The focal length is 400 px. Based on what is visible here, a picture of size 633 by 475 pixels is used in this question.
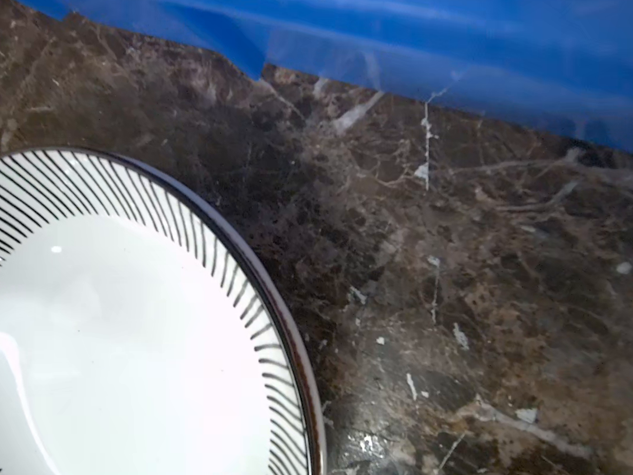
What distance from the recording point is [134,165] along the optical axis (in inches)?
5.04

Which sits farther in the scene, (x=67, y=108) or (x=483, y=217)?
(x=67, y=108)

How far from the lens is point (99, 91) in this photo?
189 millimetres

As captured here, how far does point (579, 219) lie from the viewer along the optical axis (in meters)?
0.141

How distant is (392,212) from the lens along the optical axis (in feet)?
0.513

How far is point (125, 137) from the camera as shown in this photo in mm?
186

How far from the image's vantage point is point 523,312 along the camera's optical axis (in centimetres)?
14.6

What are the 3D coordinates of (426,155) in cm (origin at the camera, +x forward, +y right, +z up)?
(15.3, 4.0, 2.8)

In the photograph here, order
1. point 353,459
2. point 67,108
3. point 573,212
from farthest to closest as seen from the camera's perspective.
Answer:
point 67,108
point 353,459
point 573,212

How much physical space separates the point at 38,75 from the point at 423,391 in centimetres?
22.8

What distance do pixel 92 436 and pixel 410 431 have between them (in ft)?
0.484

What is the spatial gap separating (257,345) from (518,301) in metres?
0.096

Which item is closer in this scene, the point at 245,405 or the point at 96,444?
the point at 245,405

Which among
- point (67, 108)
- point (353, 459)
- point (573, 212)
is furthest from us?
point (67, 108)

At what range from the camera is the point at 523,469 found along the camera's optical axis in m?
0.147

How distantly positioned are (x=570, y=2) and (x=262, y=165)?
0.128m

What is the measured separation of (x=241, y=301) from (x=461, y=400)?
9.3 centimetres

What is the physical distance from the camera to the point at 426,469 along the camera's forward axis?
156mm

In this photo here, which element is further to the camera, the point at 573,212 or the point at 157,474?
the point at 157,474

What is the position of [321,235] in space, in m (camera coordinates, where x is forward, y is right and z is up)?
(0.164, 0.002, 0.000)

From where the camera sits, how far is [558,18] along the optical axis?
0.054 m

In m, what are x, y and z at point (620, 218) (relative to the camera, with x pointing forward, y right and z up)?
(0.138, 0.101, 0.005)
